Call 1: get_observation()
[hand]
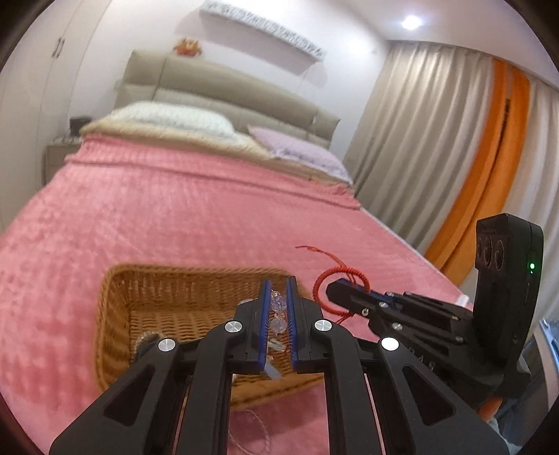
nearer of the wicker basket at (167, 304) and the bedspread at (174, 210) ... wicker basket
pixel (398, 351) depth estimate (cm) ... 6.2
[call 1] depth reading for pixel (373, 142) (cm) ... 204.2
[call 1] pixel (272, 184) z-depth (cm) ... 100.4
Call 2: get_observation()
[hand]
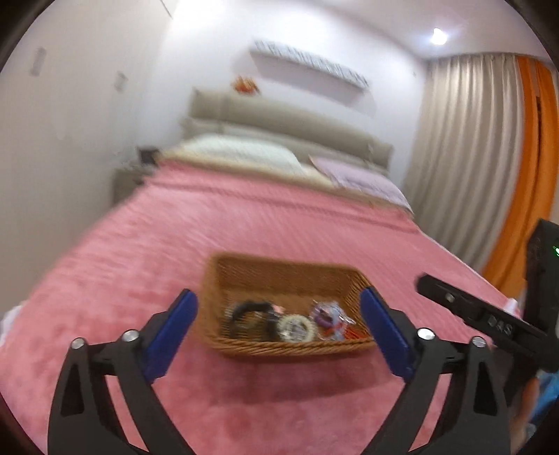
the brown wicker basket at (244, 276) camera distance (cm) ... 35.6
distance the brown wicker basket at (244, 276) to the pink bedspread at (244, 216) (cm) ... 36.8
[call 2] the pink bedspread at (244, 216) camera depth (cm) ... 69.8
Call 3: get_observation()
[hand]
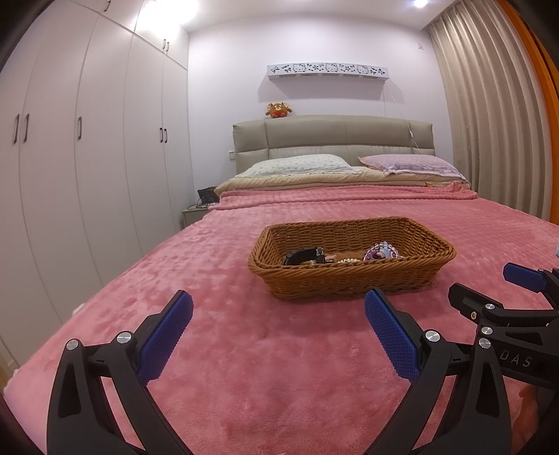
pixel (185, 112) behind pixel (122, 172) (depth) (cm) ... 74.8
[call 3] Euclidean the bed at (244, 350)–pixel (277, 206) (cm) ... 77.8
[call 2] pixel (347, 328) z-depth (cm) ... 29.8
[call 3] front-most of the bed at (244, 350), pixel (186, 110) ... bed at (244, 350)
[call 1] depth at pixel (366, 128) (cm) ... 207.1
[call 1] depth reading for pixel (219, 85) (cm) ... 123.2
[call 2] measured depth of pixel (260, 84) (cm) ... 154.5
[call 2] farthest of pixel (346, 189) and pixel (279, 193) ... pixel (346, 189)
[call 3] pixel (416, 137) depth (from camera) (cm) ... 156.1
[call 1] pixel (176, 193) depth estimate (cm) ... 58.6
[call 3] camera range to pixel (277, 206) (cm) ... 93.6
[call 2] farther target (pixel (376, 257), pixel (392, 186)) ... pixel (392, 186)
